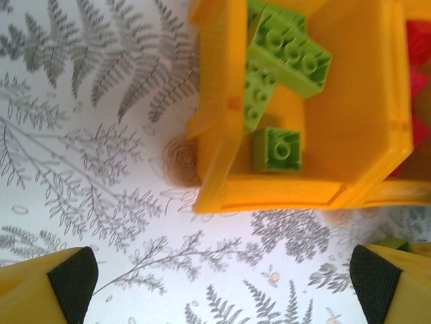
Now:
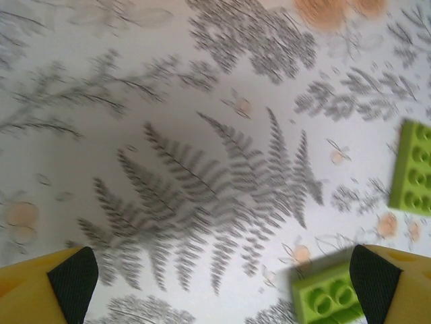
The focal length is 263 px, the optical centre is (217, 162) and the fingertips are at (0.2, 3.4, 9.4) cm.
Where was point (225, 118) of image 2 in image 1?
[261, 286]
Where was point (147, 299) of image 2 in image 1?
out of view
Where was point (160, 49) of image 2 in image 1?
[230, 233]
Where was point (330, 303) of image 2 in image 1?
out of view
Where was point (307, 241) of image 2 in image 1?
out of view
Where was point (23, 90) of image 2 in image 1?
[138, 255]
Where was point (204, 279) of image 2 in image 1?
out of view
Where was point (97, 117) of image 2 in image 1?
[179, 278]
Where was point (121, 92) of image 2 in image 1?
[198, 261]
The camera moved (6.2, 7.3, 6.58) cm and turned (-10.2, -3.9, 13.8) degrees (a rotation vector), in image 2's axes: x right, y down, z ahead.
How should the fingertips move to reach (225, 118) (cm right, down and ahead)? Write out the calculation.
Match in image 1: (261, 286)
Lens distortion: small
Without the rotation = (261, 286) rotated by (10.2, 3.9, -13.8) degrees = (298, 219)
Shift in y = 219 - 118 = 101 px
Pixels from centre = 219 - 162 = 57 px
Depth = (focal length * move down - pixels from centre * move ahead) / shift = (263 * 7.3 - 57 * 6.58) / 101 = (1919.9 - 375.06) / 101 = 1544.84 / 101 = 15.3 cm
Right of the camera = (x - centre x) * depth / focal length = (225 - 217) * 15.3 / 263 = 0.5 cm
Down from the camera = (y - centre y) * depth / focal length = (118 - 162) * 15.3 / 263 = -2.6 cm
Offset = (right, down, depth) - fingertips = (0.5, -2.6, 15.3) - (0.2, 3.4, 9.4) = (0.3, -6.0, 5.9) cm
Would closing now pinch that exact spot? no
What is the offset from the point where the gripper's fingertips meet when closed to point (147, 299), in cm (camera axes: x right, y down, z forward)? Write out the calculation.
Match in image 1: out of view, so can't triangulate
Estimated depth ~ 13.7 cm
Right of the camera = (x - centre x) * depth / focal length = (147 - 217) * 13.7 / 263 = -3.6 cm
Down from the camera = (y - centre y) * depth / focal length = (299 - 162) * 13.7 / 263 = 7.1 cm
Offset = (right, down, depth) - fingertips = (-3.6, 7.1, 13.7) - (0.2, 3.4, 9.4) = (-3.8, 3.7, 4.3) cm
Would closing now pinch that exact spot? no
